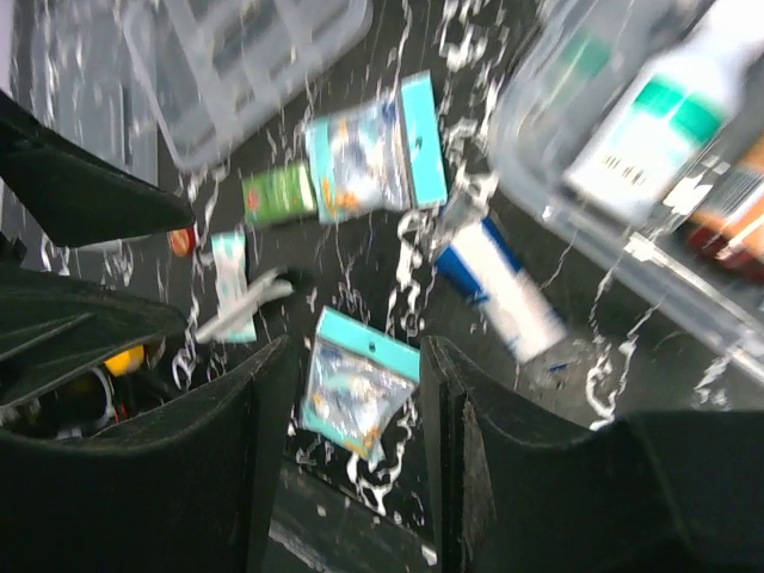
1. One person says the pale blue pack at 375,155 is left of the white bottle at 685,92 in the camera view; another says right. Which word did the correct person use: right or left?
left
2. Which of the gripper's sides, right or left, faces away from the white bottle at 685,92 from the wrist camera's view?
left
